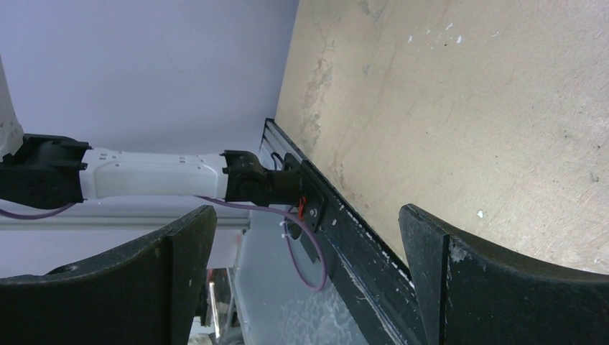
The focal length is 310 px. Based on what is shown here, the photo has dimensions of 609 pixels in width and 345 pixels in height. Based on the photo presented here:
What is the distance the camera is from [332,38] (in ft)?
1.72

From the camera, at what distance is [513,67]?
0.24 meters

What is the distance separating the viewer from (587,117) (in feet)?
0.65

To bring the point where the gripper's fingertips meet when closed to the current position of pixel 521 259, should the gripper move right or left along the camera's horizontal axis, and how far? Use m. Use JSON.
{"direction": "right", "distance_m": 0.058}

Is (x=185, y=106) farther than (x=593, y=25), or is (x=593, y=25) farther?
(x=185, y=106)

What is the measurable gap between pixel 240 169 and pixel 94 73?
0.42 m

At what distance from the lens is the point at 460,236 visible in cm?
10.0

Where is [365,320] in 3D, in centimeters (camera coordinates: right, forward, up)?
(6.9, 38.4, -17.9)

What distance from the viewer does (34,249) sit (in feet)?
2.48

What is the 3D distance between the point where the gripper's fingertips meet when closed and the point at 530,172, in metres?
0.18

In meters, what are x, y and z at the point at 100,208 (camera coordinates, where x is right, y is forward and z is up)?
(-0.515, 0.755, -0.079)

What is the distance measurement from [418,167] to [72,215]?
80.2cm

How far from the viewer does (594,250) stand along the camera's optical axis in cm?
19.2

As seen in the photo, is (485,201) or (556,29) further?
(485,201)

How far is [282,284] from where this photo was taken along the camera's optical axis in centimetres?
64.3

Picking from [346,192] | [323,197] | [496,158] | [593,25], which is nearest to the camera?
[593,25]

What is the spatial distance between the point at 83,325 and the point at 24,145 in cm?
46.7

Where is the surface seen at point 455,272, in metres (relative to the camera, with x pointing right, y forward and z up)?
(0.044, 0.092, -0.029)

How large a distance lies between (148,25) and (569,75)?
70.1 cm

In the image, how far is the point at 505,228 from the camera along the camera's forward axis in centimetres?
24.3

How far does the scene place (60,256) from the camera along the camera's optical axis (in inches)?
31.10

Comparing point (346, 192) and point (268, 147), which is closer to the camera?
point (346, 192)

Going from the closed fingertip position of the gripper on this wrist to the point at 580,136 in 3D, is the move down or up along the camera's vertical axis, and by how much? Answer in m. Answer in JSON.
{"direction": "up", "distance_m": 0.042}

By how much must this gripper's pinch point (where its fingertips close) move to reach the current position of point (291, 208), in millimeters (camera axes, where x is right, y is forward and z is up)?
(-34, 431, -44)

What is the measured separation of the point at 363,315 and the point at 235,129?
1.836 feet

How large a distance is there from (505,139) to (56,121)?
0.81 meters

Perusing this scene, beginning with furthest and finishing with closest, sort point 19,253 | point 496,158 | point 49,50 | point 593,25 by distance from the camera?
point 19,253, point 49,50, point 496,158, point 593,25
